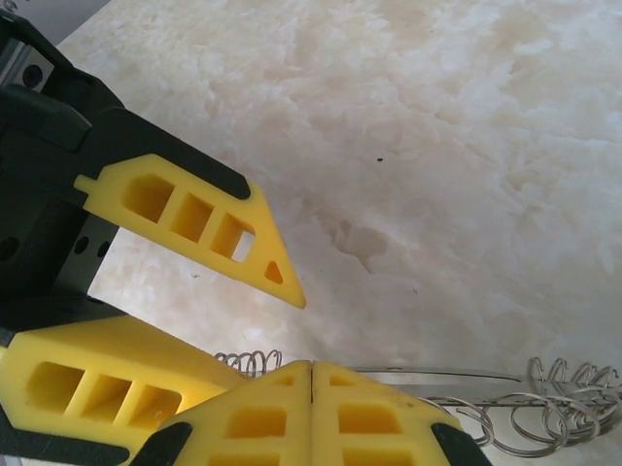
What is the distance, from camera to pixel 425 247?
0.25 meters

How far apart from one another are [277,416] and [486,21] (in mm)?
358

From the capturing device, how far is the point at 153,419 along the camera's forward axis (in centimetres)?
9.6

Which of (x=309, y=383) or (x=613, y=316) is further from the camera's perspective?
(x=613, y=316)

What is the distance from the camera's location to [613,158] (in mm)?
240

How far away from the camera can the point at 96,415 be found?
0.300 feet

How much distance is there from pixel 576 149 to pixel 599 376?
143 mm

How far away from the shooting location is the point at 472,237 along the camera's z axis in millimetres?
245

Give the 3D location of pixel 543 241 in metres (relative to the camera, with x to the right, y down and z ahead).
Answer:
(0.142, 0.002, 0.232)

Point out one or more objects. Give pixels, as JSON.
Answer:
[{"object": "keyring", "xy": [540, 450]}]

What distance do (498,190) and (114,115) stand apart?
23.5 cm

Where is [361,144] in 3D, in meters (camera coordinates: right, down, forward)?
(0.039, -0.073, 0.299)

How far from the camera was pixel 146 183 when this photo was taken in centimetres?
9.7

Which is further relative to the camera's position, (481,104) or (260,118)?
(260,118)

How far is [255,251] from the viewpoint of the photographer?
10.4 cm

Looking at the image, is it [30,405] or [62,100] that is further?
[62,100]

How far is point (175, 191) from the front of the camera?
3.82 inches

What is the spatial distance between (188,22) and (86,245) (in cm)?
40.7
